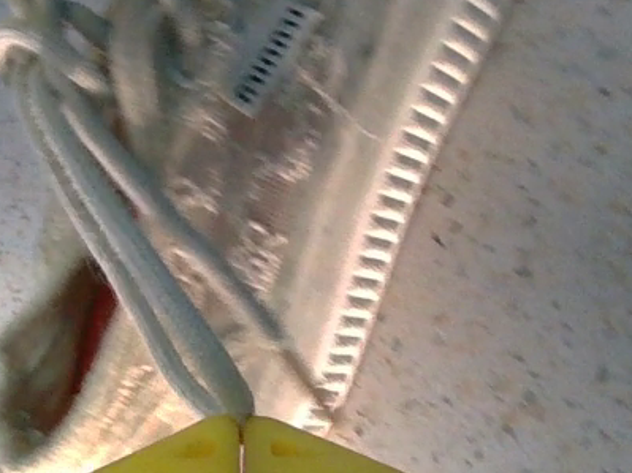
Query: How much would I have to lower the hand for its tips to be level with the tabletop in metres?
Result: 0.076 m
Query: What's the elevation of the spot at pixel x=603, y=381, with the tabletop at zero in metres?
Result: 0.000 m
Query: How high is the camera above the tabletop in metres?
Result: 0.152 m
